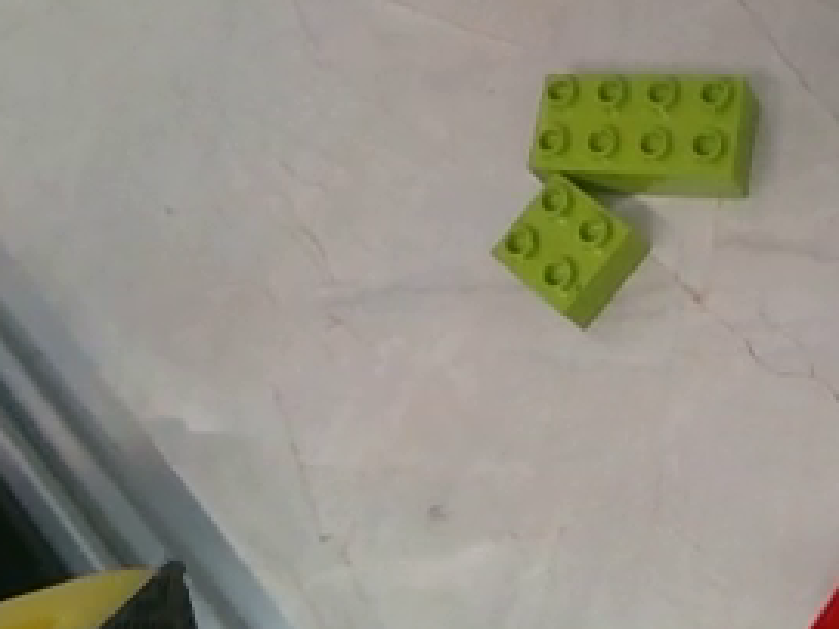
Prompt: Is the lime green lego @ <626, 134> narrow enough to fit between fingers that open to 3 inches? Yes or no?
Response: yes

Prompt: Right or left: which way would the lime green lego @ <626, 134> need to move to be horizontally centred in the frame?
Response: left

